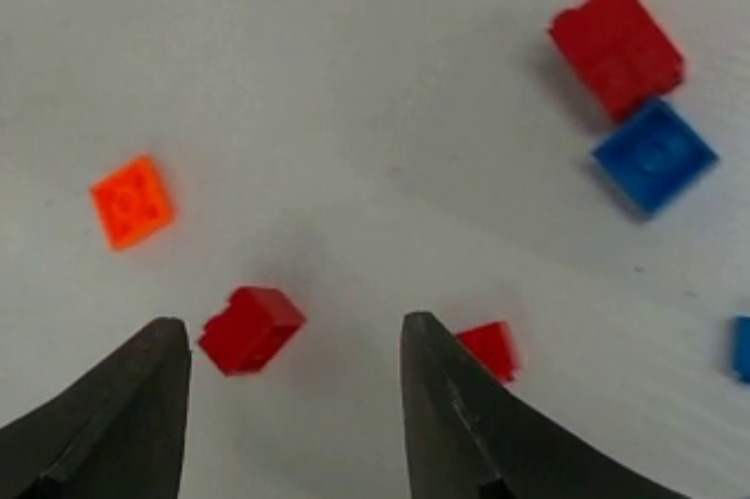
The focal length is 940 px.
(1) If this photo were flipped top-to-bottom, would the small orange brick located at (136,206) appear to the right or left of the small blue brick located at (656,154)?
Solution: Left.
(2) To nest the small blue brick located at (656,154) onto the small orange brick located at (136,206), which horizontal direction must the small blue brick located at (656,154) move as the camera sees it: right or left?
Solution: Left.
